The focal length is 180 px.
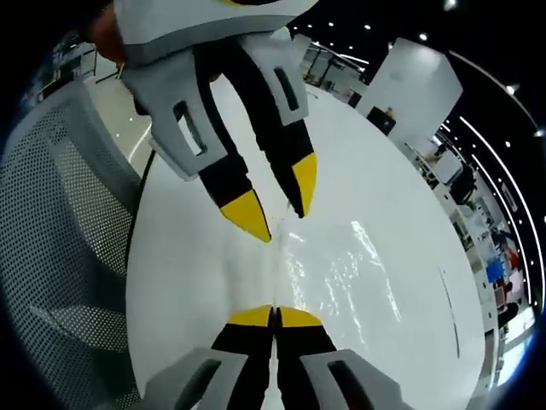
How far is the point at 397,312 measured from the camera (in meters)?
0.19

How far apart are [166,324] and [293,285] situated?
126 mm

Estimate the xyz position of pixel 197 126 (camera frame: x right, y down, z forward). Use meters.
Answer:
(-0.037, -0.044, 0.074)

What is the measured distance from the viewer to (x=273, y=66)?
71 millimetres

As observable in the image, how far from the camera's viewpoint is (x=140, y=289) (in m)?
0.12

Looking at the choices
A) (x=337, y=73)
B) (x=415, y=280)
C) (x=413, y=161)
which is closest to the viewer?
(x=415, y=280)

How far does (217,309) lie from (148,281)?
0.224 feet

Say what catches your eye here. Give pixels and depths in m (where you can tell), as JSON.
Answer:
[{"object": "grey mesh chair", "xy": [60, 231]}, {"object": "bag", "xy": [350, 269], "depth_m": 0.208}]

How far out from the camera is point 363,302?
184 millimetres

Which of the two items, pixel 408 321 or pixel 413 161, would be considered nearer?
pixel 408 321

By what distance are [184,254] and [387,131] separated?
100.94 inches

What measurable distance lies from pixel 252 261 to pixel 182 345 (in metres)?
0.11

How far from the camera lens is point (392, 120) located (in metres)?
1.68

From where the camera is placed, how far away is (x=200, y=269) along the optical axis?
150 millimetres

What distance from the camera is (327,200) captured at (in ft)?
0.90

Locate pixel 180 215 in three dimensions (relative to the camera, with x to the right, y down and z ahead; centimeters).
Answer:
(-10.0, -0.1, 17.3)

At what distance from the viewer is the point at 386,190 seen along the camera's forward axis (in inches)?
15.74

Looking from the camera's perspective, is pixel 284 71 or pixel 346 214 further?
pixel 346 214
